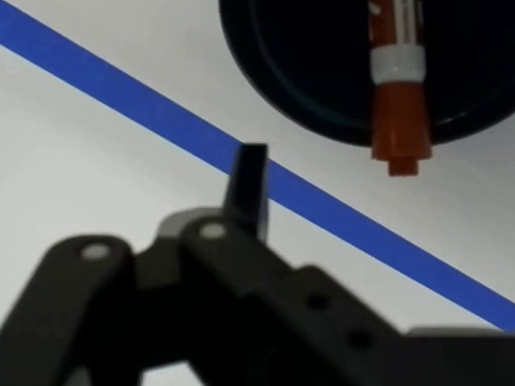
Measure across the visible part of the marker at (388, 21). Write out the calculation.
True size ≈ 1.5 cm
Endpoints: (369, 22), (420, 21)
Size in the image = √((420 - 369)² + (22 - 21)²) = 51 px
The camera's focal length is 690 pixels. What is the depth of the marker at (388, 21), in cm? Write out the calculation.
Depth = focal length × true size / size in the image = 690 × 1.5 / 51 = 20.3 cm
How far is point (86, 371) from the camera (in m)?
0.091
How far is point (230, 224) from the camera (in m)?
0.122
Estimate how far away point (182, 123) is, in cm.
35.2
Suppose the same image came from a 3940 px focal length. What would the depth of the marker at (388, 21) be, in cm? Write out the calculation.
Depth = focal length × true size / size in the image = 3940 × 1.5 / 51 = 115.9 cm
